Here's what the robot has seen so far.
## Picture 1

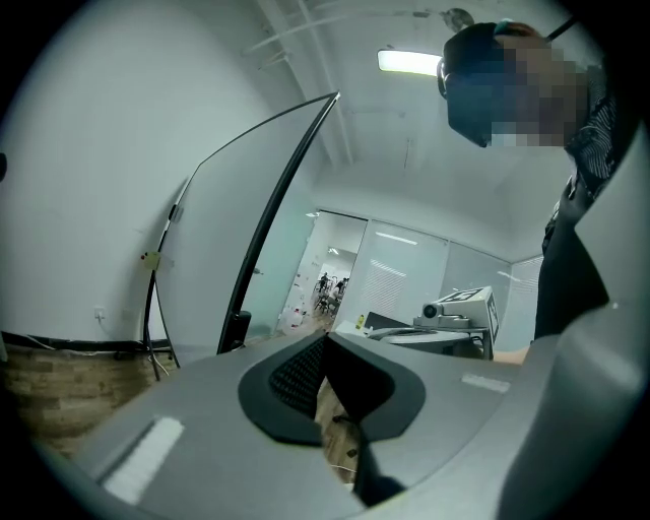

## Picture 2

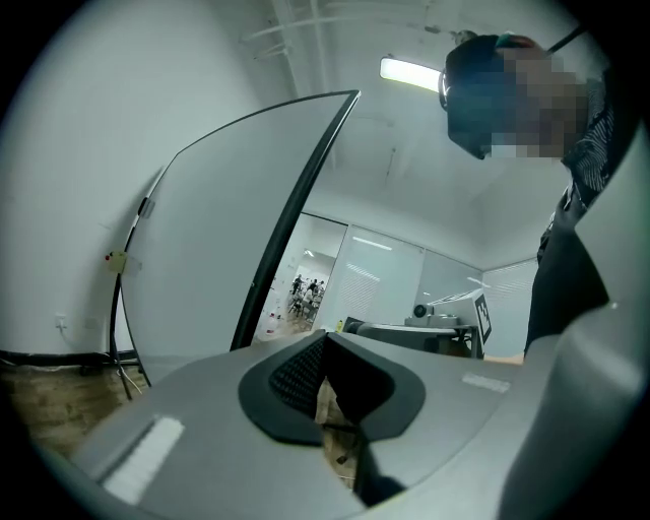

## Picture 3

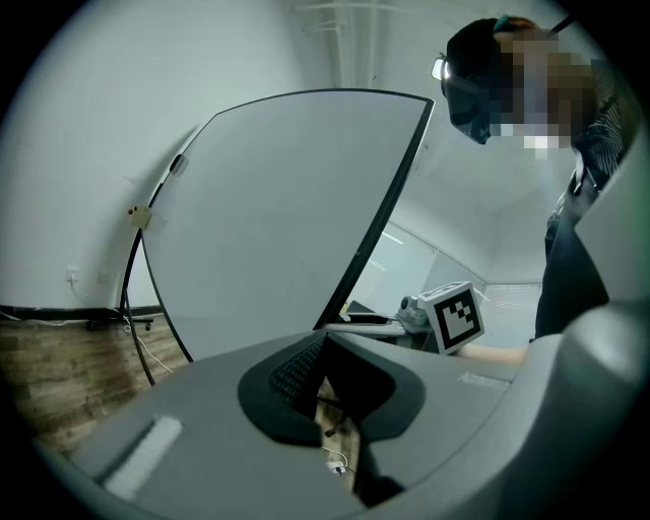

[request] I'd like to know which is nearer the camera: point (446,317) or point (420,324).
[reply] point (446,317)
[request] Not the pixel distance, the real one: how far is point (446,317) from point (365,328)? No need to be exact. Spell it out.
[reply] nine centimetres
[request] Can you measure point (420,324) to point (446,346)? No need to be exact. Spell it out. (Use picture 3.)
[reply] four centimetres
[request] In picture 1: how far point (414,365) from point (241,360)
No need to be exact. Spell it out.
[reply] nine centimetres
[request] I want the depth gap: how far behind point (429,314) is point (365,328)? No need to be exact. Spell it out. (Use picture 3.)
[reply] three centimetres
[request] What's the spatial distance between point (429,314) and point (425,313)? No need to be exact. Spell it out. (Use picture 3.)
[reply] two centimetres
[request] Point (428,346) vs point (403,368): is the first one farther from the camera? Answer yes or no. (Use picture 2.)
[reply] yes
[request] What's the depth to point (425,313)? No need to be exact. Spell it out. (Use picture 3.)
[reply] sixteen centimetres
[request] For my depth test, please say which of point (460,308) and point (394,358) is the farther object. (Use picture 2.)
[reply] point (460,308)
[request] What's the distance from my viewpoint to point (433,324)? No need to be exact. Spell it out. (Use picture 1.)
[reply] sixteen centimetres
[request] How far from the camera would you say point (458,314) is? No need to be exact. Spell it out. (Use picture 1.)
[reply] fifteen centimetres
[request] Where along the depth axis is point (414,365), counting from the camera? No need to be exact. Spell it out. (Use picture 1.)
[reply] six centimetres
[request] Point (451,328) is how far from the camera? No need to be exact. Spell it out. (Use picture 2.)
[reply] twelve centimetres
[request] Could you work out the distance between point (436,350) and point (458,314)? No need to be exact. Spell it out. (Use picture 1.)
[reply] seven centimetres
